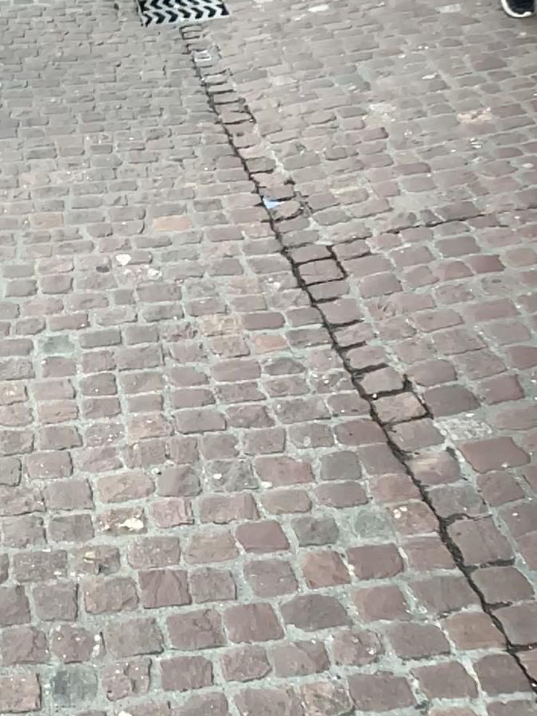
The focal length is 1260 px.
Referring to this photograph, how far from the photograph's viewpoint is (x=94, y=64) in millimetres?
4988

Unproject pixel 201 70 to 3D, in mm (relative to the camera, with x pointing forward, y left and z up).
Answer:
(4865, 257, 1080)

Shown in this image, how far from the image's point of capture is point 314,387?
9.24 ft

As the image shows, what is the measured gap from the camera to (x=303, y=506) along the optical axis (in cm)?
243

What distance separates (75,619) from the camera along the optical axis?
2134 mm

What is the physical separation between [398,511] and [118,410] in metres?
0.68

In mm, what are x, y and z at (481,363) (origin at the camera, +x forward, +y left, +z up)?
(2853, -468, -13)

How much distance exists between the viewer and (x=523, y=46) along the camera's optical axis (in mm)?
4784

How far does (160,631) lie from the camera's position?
2108 millimetres

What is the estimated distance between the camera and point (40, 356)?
2.94m

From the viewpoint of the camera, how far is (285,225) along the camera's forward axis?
356 centimetres

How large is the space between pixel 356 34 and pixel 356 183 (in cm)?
154

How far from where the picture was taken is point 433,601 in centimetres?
219

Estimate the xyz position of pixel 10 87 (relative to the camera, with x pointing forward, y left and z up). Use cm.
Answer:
(474, 96, 100)
